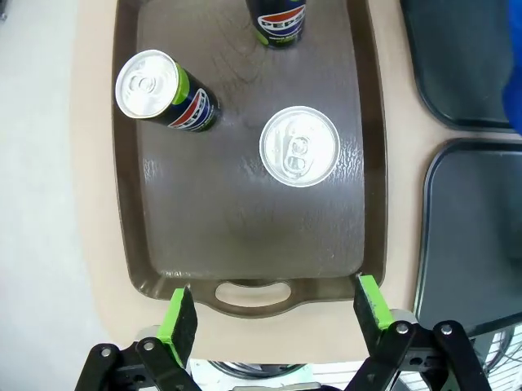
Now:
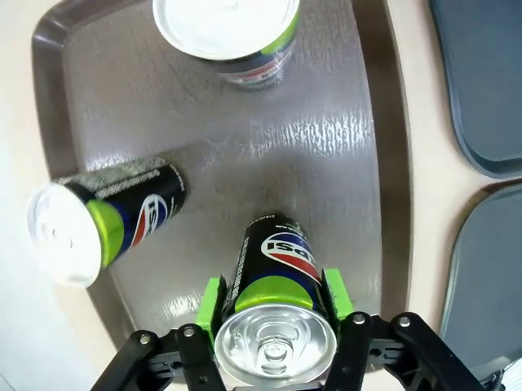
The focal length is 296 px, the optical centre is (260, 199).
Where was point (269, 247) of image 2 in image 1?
hidden
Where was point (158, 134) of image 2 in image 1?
[205, 73]
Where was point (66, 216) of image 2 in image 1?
[157, 68]
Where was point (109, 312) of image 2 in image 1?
[129, 220]
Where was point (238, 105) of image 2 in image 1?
[265, 58]
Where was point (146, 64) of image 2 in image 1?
[203, 27]
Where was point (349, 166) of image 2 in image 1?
[339, 107]
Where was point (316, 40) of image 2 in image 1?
[321, 23]
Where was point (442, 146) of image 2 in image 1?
[410, 102]
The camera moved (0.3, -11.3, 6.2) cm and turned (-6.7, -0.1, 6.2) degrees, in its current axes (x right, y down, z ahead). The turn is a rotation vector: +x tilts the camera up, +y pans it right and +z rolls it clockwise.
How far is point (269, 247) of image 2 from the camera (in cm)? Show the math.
Same point in image 1: hidden, so can't triangulate
Depth: about 15.8 cm
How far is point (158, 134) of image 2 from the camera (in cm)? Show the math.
Same point in image 1: (205, 73)
Lens distortion: too large to triangulate
Depth: about 21.8 cm
